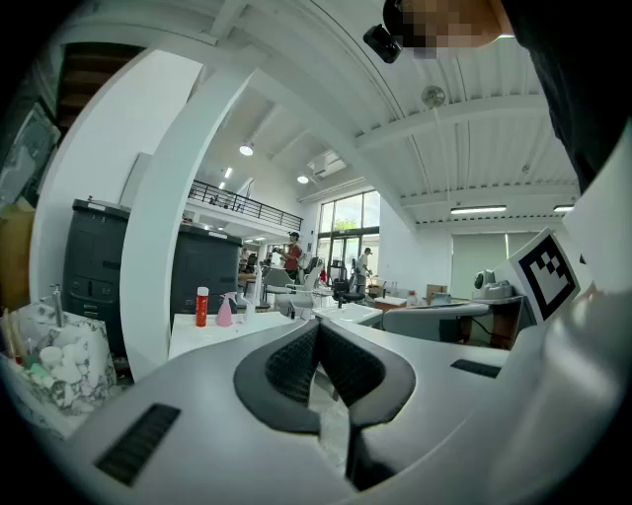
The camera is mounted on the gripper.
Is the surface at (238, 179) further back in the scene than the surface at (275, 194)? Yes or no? No.
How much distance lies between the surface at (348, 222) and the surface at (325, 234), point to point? ~128 cm.
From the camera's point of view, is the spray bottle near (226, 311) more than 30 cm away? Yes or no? Yes.
